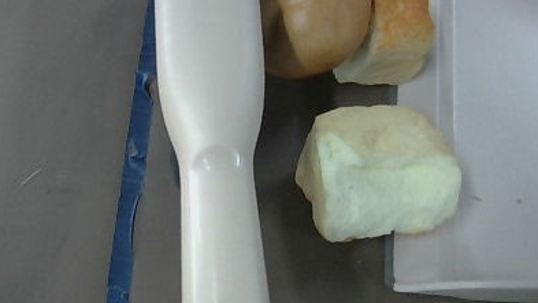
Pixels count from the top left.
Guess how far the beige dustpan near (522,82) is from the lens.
30.9cm
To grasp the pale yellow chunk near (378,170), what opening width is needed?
6.5cm
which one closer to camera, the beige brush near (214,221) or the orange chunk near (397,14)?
the beige brush
